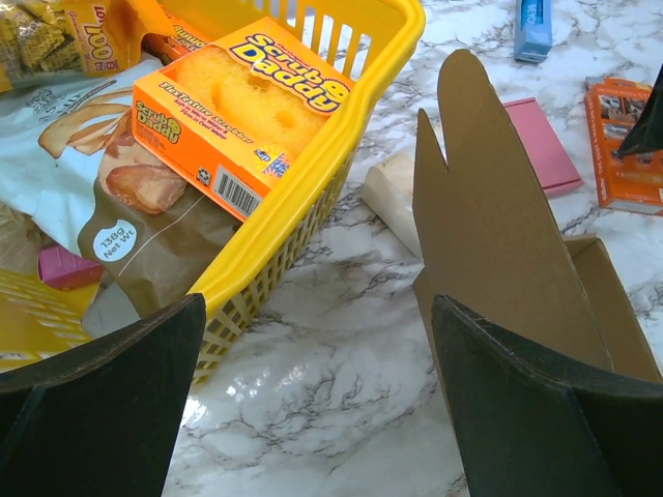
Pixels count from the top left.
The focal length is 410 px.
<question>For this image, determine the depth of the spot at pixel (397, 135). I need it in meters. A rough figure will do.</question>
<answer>0.51 m</answer>
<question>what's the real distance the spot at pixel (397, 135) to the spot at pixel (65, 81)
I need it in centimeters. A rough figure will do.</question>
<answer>35 cm</answer>
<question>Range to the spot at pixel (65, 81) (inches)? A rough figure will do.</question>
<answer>12 in</answer>
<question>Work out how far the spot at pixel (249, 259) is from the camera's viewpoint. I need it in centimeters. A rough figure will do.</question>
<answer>18 cm</answer>
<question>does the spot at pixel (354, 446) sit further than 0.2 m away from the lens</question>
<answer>yes</answer>
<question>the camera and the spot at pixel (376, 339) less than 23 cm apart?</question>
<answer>no</answer>
